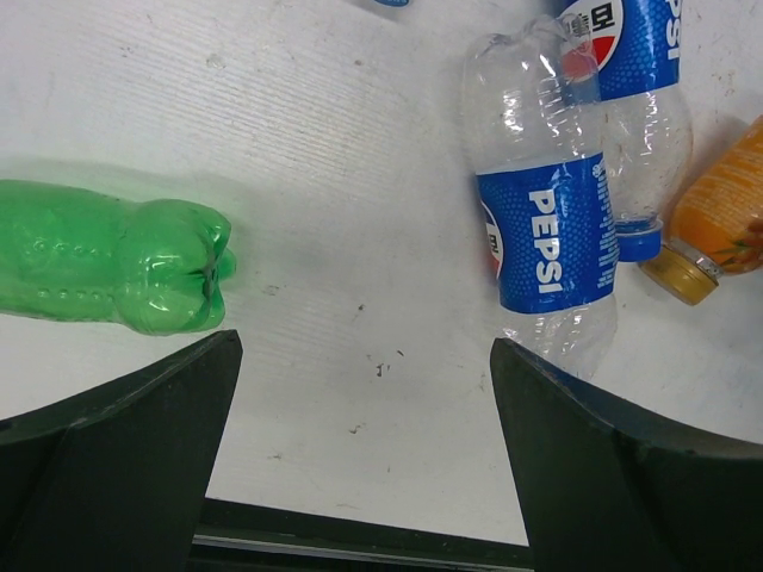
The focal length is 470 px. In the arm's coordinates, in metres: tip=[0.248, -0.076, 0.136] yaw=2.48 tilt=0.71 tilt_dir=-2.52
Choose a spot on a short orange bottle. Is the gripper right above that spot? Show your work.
Short orange bottle: pixel (717, 225)
Spot straight below the gripper: (322, 276)
Gap right in the image ≈ 0.219 m
Gap up in the image ≈ 0.030 m
Image right, in the arm's axes = (cos(yaw), sin(yaw)) = (cos(2.48), sin(2.48)) = (-0.789, 0.614)
Image up, in the arm's axes = (-sin(yaw), cos(yaw)) = (-0.614, -0.789)
Move = gap right * image right + gap up * image up = 0.219 * (-0.789, 0.614) + 0.030 * (-0.614, -0.789) = (-0.191, 0.111) m
Goal = tip + move = (0.248, -0.076) + (-0.191, 0.111) = (0.057, 0.035) m
Length of the move = sqrt((-0.191)^2 + 0.111^2) = 0.221 m
Lined up (within 0.02 m)? 0.221 >= 0.02, so no
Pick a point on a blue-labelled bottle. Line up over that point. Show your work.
Blue-labelled bottle: pixel (634, 32)
Spot straight below the gripper: (322, 276)
Gap right in the image ≈ 0.140 m
Gap up in the image ≈ 0.120 m
Image right, in the arm's axes = (cos(yaw), sin(yaw)) = (cos(2.48), sin(2.48)) = (-0.789, 0.614)
Image up, in the arm's axes = (-sin(yaw), cos(yaw)) = (-0.614, -0.789)
Move = gap right * image right + gap up * image up = 0.140 * (-0.789, 0.614) + 0.120 * (-0.614, -0.789) = (-0.184, -0.009) m
Goal = tip + move = (0.248, -0.076) + (-0.184, -0.009) = (0.064, -0.085) m
Length of the move = sqrt((-0.184)^2 + (-0.009)^2) = 0.184 m
Lined up to begin with (within 0.02 m)? 0.184 >= 0.02, so no
